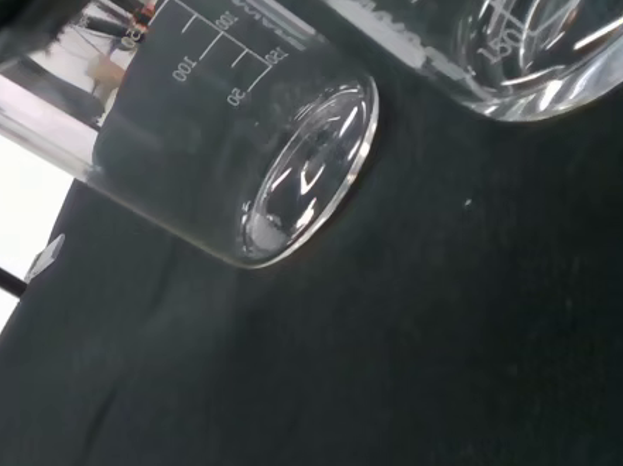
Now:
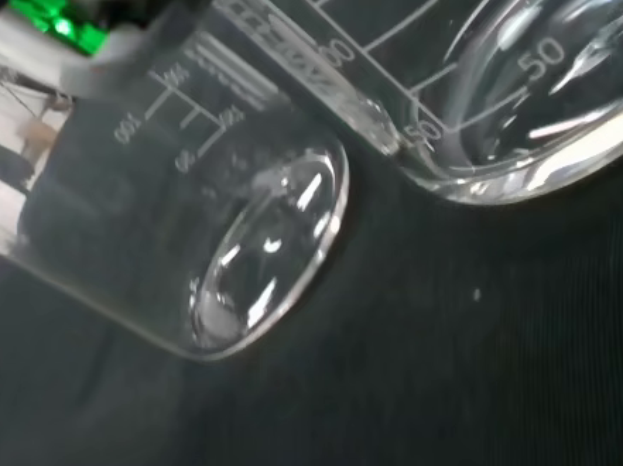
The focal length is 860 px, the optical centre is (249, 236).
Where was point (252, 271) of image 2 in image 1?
[295, 193]
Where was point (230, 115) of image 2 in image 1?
[275, 55]
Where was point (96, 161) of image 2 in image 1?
[158, 99]
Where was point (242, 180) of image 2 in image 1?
[286, 113]
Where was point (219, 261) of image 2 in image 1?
[267, 186]
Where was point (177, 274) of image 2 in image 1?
[230, 196]
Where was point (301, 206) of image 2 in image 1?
[338, 135]
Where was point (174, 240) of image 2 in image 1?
[227, 167]
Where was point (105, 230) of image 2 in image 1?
[167, 159]
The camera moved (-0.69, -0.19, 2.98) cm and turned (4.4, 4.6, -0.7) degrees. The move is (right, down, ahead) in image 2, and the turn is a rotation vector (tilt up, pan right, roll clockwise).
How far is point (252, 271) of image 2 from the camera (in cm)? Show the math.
Match in image 1: (295, 193)
Lens distortion: small
Without the rotation = (295, 193) rotated by (-4.4, -4.6, 0.7) degrees = (226, 259)
Shift in x = 226 - 252 = -26 px
Pixels from centre = 226 - 249 = -23 px
Depth = (focal length * move right - pixels from centre * move ahead) / shift = (860 * (-0.69) - (-23) * 2.98) / (-26) = (-593.4 - (-68.54)) / (-26) = -524.86 / (-26) = 20.2 cm
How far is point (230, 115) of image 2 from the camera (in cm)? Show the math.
Match in image 1: (275, 55)
Lens distortion: small
Without the rotation = (275, 55) rotated by (-4.4, -4.6, 0.7) degrees = (208, 123)
Shift in x = 208 - 230 = -22 px
Pixels from centre = 208 - 249 = -41 px
Depth = (focal length * move right - pixels from centre * move ahead) / shift = (860 * (-0.69) - (-41) * 2.98) / (-22) = (-593.4 - (-122.18)) / (-22) = -471.22 / (-22) = 21.4 cm
